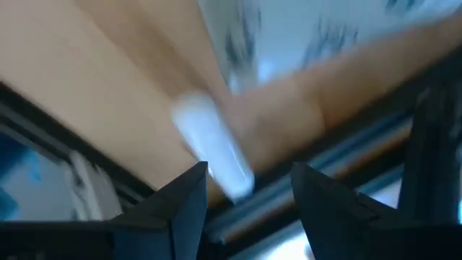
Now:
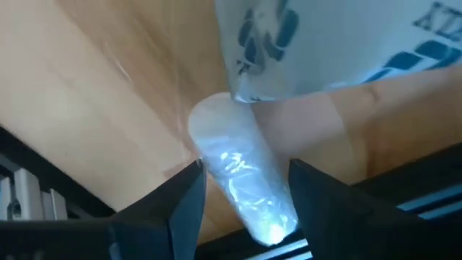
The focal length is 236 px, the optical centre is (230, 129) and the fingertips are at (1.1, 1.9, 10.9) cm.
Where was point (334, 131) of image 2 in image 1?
[293, 98]
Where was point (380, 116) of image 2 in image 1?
[324, 84]
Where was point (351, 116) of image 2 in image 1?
[304, 86]
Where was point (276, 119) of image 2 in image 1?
[253, 94]
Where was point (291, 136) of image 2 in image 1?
[264, 104]
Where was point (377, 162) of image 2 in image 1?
[329, 115]
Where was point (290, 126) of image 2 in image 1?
[264, 99]
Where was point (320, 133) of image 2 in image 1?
[285, 100]
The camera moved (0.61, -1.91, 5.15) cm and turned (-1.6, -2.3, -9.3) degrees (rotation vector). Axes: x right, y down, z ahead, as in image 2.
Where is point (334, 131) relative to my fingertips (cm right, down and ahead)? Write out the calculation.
In image 1: (293, 98)
Lens distortion: small
Without the rotation = (293, 98) rotated by (1.6, 2.3, 9.3) degrees = (308, 102)
Parallax in y = 102 - 131 = -29 px
Pixels from centre = 102 - 129 = -27 px
Depth = (focal length * move down - pixels from centre * move ahead) / parallax = (236 * (-1.91) - (-27) * 5.15) / (-29) = (-450.76 - (-139.05)) / (-29) = -311.71 / (-29) = 10.7 cm
Right of the camera = (x - centre x) * depth / focal length = (334 - 230) * 10.7 / 236 = 4.7 cm
Down from the camera = (y - centre y) * depth / focal length = (131 - 129) * 10.7 / 236 = 0.1 cm
Offset = (right, down, depth) - fingertips = (4.7, 0.1, 10.7) - (1.1, 1.9, 10.9) = (3.6, -1.8, -0.2) cm
If I closed now, would that point be between the fingertips? maybe
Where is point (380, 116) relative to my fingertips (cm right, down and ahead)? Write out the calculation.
In image 1: (324, 84)
Lens distortion: small
Without the rotation = (324, 84) rotated by (1.6, 2.3, 9.3) degrees = (342, 93)
Parallax in x = 342 - 380 = -38 px
Pixels from centre = 342 - 230 = 112 px
Depth = (focal length * move right - pixels from centre * move ahead) / parallax = (236 * 0.61 - 112 * 5.15) / (-38) = (143.96 - 576.8) / (-38) = -432.84 / (-38) = 11.4 cm
Right of the camera ≈ 7.4 cm
Down from the camera ≈ -0.7 cm
Offset = (right, down, depth) - fingertips = (7.4, -0.7, 11.4) - (1.1, 1.9, 10.9) = (6.3, -2.6, 0.5) cm
If I closed now, would that point be between the fingertips? no
